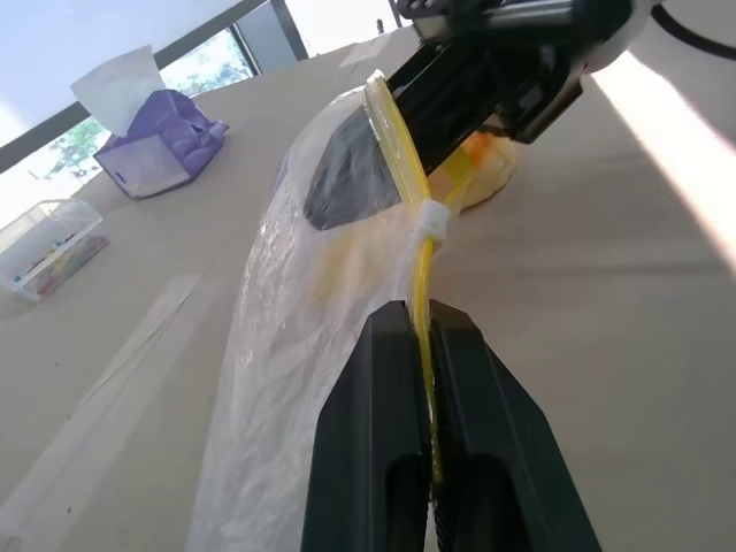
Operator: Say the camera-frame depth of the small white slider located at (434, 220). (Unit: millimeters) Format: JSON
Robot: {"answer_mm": 97}
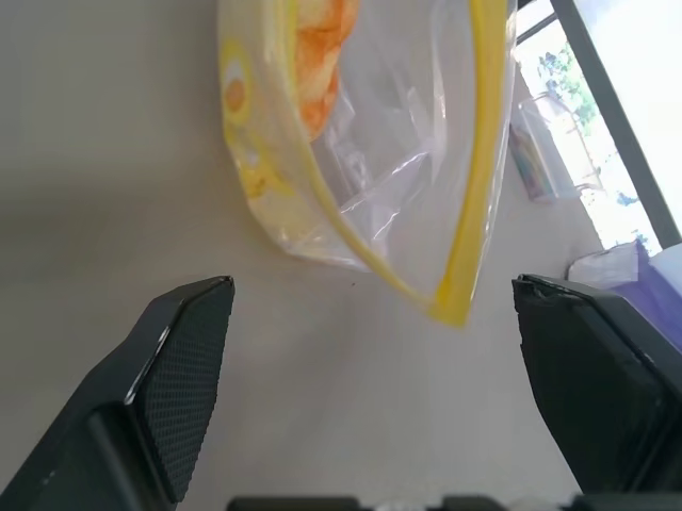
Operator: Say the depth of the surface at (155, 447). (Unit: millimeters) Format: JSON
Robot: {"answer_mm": 62}
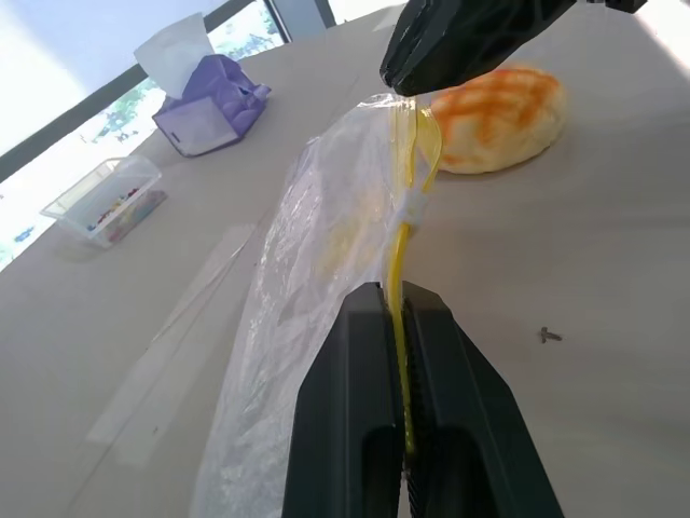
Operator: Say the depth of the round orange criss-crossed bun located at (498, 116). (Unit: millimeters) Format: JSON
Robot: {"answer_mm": 240}
